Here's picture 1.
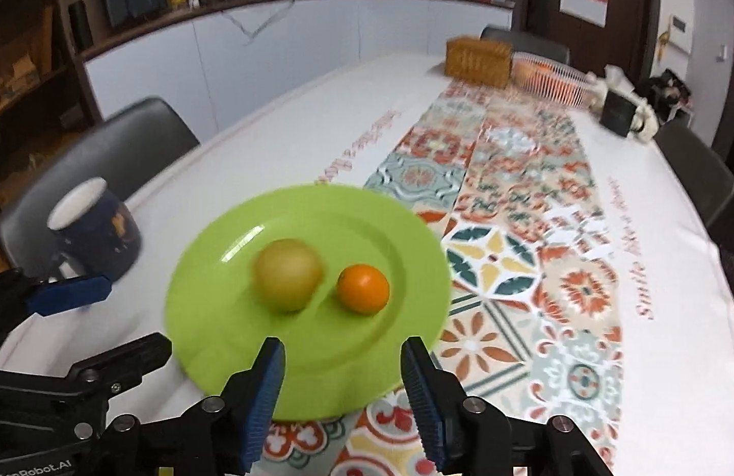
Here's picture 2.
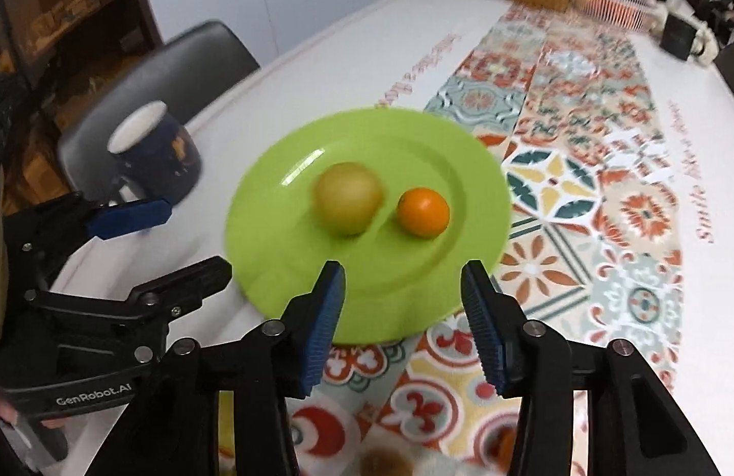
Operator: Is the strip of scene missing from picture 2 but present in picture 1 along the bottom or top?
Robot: top
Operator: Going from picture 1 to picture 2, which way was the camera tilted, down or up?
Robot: down
